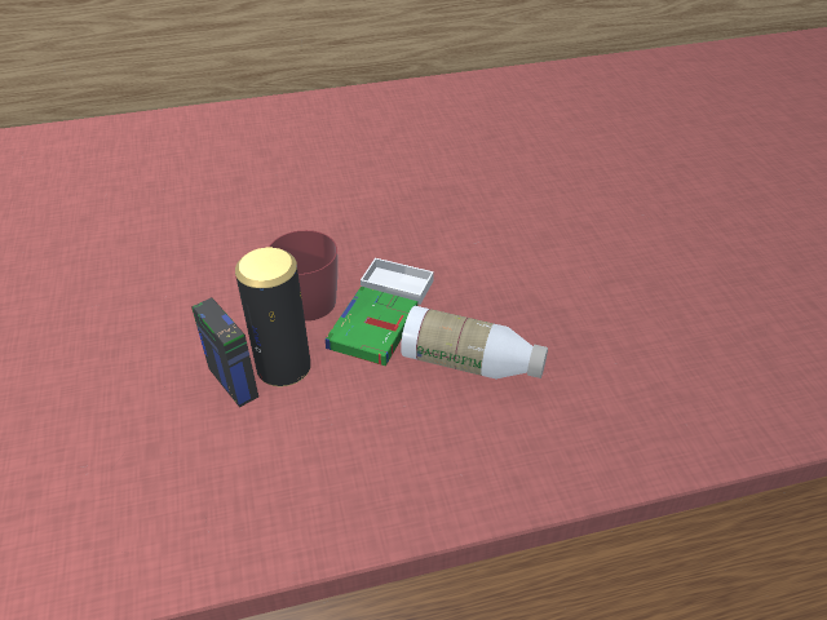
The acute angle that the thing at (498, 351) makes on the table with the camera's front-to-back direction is 71°.
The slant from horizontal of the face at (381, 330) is 0°.
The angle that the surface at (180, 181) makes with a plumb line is 90°.
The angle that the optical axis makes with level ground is 43°.
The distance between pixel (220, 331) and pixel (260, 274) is 6.6 cm.
